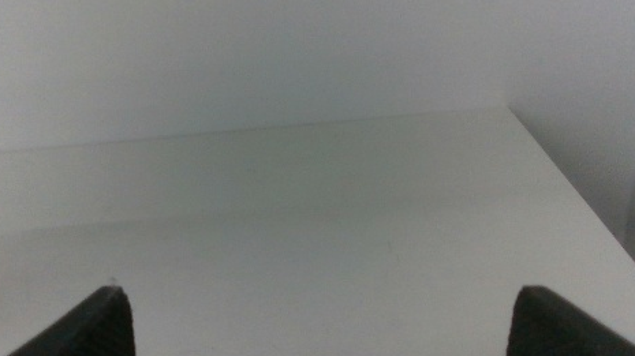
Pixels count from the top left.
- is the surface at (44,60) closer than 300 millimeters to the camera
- no
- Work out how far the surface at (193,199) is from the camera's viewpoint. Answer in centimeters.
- approximately 52.7 centimeters
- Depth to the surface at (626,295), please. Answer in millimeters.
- approximately 385 millimeters
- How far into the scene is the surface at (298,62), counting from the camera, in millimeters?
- approximately 621 millimeters
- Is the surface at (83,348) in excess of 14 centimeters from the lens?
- no
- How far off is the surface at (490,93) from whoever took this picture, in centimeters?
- approximately 64.8 centimeters
